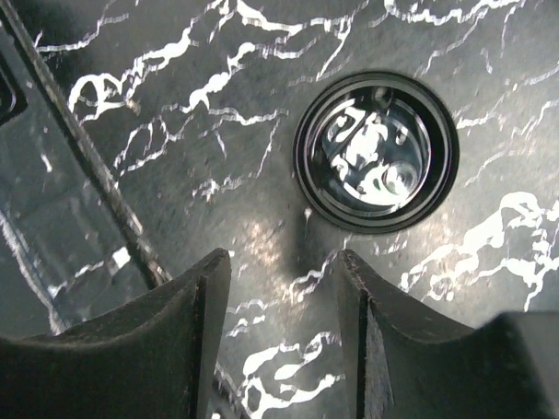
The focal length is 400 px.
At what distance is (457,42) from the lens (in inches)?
8.92

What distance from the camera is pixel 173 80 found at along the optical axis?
0.252 metres

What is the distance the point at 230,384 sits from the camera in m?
0.254

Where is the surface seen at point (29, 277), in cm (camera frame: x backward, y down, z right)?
(-27.1, 4.5, -16.5)

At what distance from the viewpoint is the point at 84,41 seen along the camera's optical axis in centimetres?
25.9

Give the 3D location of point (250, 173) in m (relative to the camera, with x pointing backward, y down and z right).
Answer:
(-0.247, -0.022, -0.017)

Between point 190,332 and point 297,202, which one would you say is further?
point 297,202

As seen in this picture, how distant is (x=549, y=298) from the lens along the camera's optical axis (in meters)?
0.224

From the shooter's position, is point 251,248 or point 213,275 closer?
point 213,275

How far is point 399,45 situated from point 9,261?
284 millimetres

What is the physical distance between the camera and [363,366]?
89 millimetres

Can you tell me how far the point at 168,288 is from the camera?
105 mm

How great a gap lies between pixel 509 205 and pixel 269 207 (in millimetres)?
142

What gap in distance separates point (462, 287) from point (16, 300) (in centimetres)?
28.7

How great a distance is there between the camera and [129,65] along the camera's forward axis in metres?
0.256

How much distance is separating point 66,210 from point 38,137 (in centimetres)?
5.1

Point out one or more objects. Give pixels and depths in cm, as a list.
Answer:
- black lid (378,151): 23.4 cm

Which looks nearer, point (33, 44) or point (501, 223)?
point (501, 223)
